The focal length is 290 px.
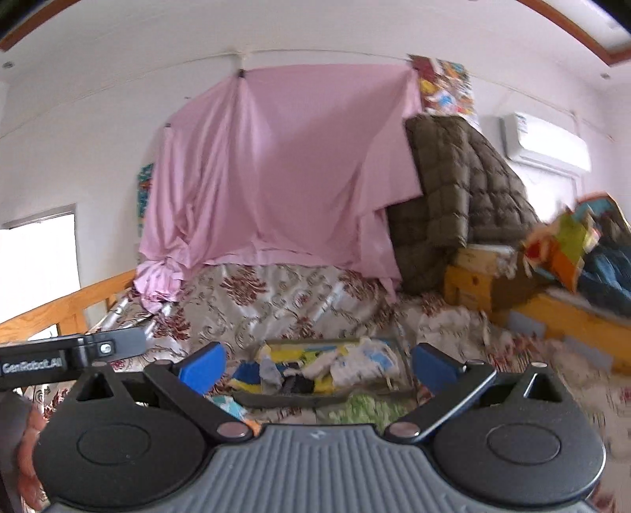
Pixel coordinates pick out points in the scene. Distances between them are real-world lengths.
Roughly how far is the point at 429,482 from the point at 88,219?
6.028 ft

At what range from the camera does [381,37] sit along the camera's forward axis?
48.81 inches

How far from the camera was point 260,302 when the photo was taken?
2.901 feet

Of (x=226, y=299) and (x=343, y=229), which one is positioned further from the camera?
(x=343, y=229)

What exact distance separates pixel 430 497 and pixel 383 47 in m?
1.824

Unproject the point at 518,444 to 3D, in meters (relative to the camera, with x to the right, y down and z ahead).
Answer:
(0.042, 0.036, 0.043)

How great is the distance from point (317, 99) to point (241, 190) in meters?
0.589

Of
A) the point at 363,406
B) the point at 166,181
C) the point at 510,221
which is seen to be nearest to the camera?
the point at 363,406

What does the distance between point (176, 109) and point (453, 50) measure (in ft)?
5.475

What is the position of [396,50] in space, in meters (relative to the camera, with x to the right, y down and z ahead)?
(0.439, -1.271, 1.263)

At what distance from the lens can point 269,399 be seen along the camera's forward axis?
0.516 meters

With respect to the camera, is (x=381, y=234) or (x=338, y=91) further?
(x=338, y=91)

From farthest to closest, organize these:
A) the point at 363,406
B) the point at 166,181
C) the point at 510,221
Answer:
the point at 166,181, the point at 510,221, the point at 363,406

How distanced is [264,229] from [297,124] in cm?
53.0

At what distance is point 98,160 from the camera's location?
1.210 meters

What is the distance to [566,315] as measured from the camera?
41.4cm

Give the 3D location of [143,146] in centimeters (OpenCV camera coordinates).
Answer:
(-92.9, -67.2, 123.3)

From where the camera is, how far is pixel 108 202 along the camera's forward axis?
1.259 meters

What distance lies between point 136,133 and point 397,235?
4.652ft

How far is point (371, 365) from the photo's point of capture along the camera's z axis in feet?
1.718

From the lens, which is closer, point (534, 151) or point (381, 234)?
point (381, 234)

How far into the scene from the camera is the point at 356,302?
89.6cm

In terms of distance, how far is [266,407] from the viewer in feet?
1.704
